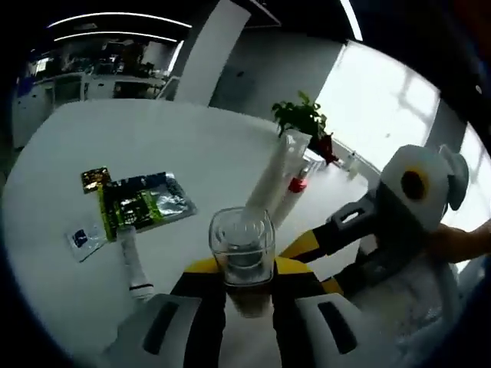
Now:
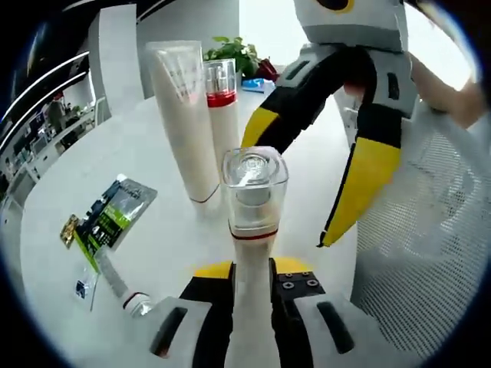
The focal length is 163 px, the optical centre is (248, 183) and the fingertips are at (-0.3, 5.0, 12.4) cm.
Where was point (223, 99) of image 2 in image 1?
[298, 188]
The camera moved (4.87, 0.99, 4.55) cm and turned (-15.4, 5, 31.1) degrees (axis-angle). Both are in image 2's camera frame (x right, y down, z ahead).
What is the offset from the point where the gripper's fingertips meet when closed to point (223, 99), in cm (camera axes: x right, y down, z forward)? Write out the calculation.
In image 1: (298, 188)
Lens distortion: too large to triangulate
Depth by eye ≈ 14.1 cm
Right of the camera ≈ -2.4 cm
Down from the camera ≈ -8.2 cm
From the fingertips = (right, down, depth) − fingertips = (-2.4, -8.2, 14.1) − (-0.3, 5.0, 12.4) = (-2.1, -13.2, 1.7) cm
Is that point where the fingertips would close? no
